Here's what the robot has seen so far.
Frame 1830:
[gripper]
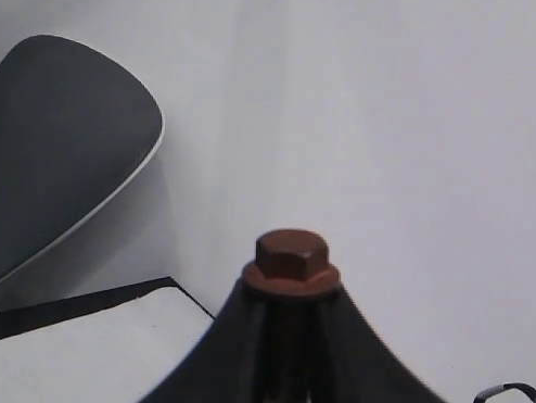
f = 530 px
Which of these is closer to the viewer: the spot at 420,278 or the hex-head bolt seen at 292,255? the hex-head bolt seen at 292,255
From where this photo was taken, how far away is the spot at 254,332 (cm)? 9.2 cm
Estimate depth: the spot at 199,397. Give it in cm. 7.4 cm
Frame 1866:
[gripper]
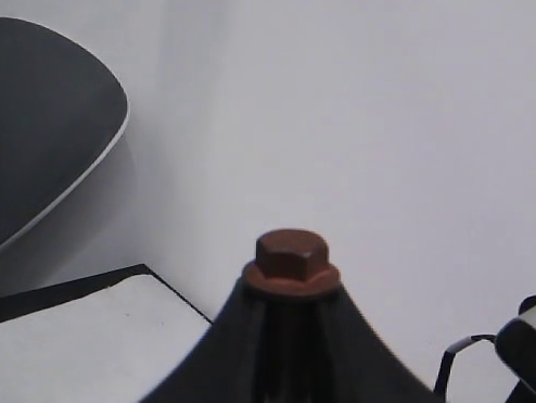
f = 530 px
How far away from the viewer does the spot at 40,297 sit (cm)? 69.6 cm
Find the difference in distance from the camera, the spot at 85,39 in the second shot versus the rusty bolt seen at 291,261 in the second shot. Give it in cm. 79.8 cm
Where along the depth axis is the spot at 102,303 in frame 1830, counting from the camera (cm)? 76.0 cm
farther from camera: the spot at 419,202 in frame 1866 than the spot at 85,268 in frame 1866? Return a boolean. false
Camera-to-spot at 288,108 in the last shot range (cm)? 76.9 cm
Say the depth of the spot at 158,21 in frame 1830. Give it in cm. 89.2 cm
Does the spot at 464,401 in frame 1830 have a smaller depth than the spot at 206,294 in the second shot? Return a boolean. true
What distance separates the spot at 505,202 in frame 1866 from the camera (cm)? 66.9 cm
